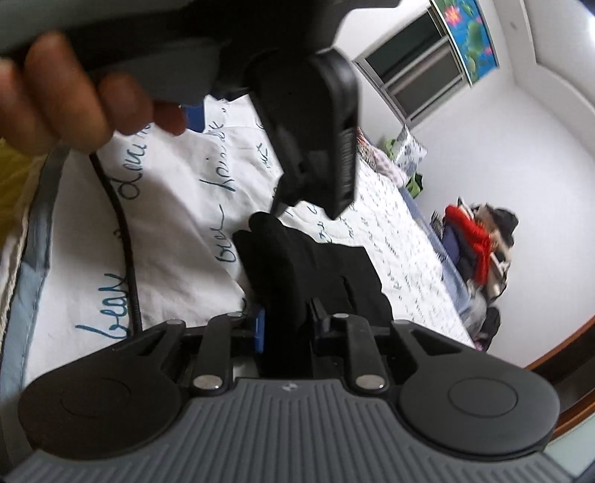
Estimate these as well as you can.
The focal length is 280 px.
Which is closer to the camera if you compare the surface at (487, 141) and the surface at (420, 50)?
the surface at (420, 50)
Camera-to-surface at (392, 73) range? No need to be exact.
2.2 m
Give the depth of the surface at (489, 305) relative to the camera. No need to be exact.
2.1 m
What distance separates the surface at (465, 91) from the camera? No need to be exact.
2.4 m
What's the as-the-crow-flies distance from the surface at (420, 50) to the surface at (465, 91)? No need to be exact.
0.8 m
